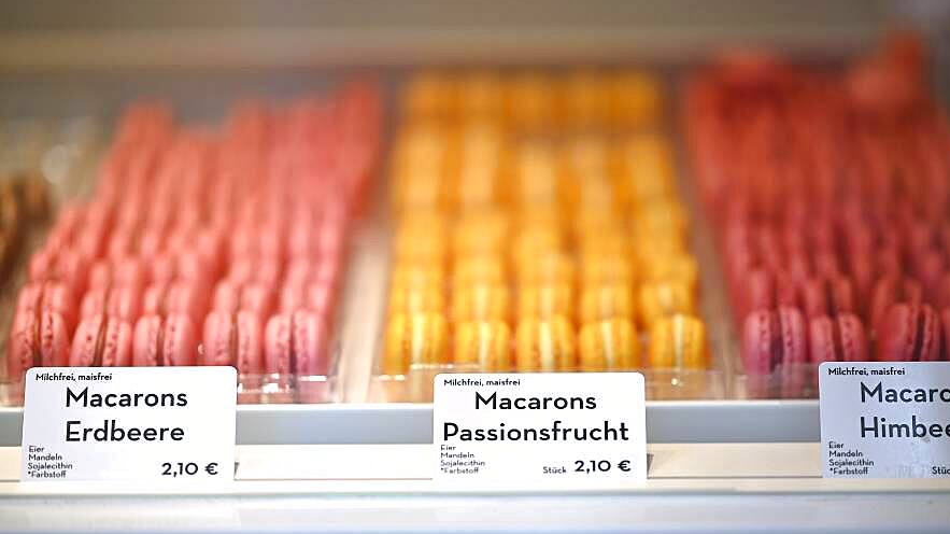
Edge to edge, how wide is the pink macaron located at x=37, y=341 in cm? Digits only. Answer: 3.5
Whats the length of the row of macarons located at x=541, y=345
(Unit: cm) Digits only. Answer: 14.2
Tell me the distance between the row of macarons located at x=541, y=345 and the red macaron located at x=773, y=339. (Unit: cm) Digits only. Answer: 10.1
